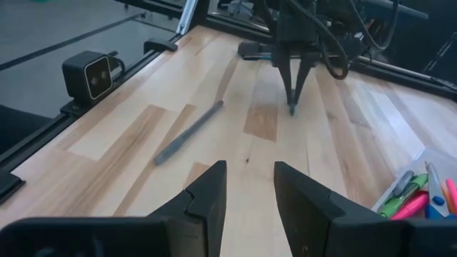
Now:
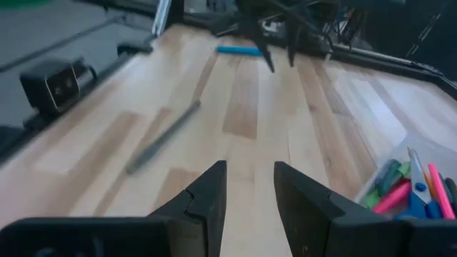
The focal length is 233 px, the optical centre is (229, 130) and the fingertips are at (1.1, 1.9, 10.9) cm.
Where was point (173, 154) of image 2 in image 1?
[198, 149]
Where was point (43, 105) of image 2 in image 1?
[79, 94]
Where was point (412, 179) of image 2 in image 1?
[429, 192]
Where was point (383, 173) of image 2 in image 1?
[400, 183]
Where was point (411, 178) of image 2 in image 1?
[429, 191]
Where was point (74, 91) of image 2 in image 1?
[107, 82]
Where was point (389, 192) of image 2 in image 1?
[406, 202]
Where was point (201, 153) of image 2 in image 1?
[224, 151]
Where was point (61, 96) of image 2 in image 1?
[96, 86]
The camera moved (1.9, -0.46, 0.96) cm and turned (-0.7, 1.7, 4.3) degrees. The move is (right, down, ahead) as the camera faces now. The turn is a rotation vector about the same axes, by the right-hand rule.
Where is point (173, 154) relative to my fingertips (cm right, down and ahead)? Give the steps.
Match in image 1: (198, 149)
Lens distortion: small
With the camera's turn undone = (198, 149) rotated by (0.7, -1.7, -4.3) degrees = (192, 149)
Parallax in x = 192 - 173 = 19 px
Pixels from centre = 192 - 229 = -37 px
Depth = (focal length * move right - pixels from centre * move ahead) / parallax = (233 * 1.9 - (-37) * 0.96) / 19 = (442.7 - (-35.52)) / 19 = 478.22 / 19 = 25.2 cm
Right of the camera = (x - centre x) * depth / focal length = (173 - 229) * 25.2 / 233 = -6.1 cm
Down from the camera = (y - centre y) * depth / focal length = (154 - 130) * 25.2 / 233 = 2.6 cm
Offset = (right, down, depth) - fingertips = (-6.1, 2.6, 25.2) - (1.1, 1.9, 10.9) = (-7.2, 0.7, 14.3) cm
If I closed now, would that point be between the fingertips? no
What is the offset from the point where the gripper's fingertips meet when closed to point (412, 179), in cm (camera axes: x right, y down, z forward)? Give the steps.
Match in image 1: (429, 192)
Lens distortion: small
With the camera's turn undone = (429, 192) rotated by (0.7, -1.7, -4.3) degrees = (421, 173)
Parallax in x = 421 - 412 = 9 px, too small to triangulate
Estimated depth ≈ 26.1 cm
Right of the camera ≈ 20.8 cm
Down from the camera ≈ 5.6 cm
Offset = (right, down, depth) - fingertips = (20.8, 5.6, 26.1) - (1.1, 1.9, 10.9) = (19.7, 3.7, 15.2) cm
If I closed now, would that point be between the fingertips? no
